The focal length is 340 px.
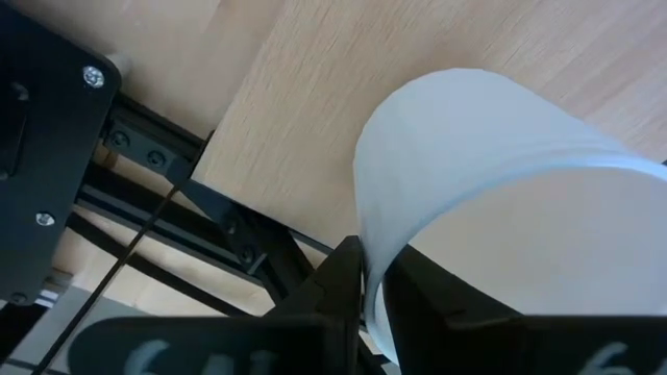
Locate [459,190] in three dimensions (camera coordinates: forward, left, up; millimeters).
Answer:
(81, -29, 0)

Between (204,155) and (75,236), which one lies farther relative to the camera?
(75,236)

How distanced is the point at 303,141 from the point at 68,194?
153 millimetres

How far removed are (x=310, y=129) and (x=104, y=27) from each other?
0.407 ft

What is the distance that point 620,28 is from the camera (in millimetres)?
148

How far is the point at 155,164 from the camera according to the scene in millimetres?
197

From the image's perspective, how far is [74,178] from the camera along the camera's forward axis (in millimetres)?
199

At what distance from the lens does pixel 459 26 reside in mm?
145

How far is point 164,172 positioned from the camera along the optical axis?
0.654 feet

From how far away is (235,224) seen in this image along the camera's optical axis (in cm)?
20.2

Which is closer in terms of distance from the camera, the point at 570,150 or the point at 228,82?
the point at 570,150

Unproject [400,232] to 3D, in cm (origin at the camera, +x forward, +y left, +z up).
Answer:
(8.4, -1.6, -1.0)

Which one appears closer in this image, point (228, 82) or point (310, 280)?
point (310, 280)

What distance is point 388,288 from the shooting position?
0.300 feet

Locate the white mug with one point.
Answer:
[500, 198]

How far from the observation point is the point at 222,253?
24.8 centimetres

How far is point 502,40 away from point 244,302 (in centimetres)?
28.5

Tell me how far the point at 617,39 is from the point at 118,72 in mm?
243
